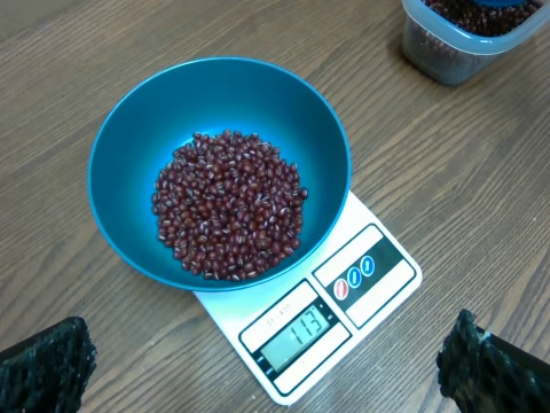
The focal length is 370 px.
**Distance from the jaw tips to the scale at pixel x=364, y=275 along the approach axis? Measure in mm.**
169 millimetres

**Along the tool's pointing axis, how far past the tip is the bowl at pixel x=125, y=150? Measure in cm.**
18.4 centimetres

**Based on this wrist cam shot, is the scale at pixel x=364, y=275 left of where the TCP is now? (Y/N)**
N

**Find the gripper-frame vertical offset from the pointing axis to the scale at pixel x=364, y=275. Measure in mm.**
down 105 millimetres

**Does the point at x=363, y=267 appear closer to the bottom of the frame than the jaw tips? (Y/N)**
N

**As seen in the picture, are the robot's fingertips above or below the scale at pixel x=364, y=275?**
below

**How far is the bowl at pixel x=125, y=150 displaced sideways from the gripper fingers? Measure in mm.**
left 105 millimetres

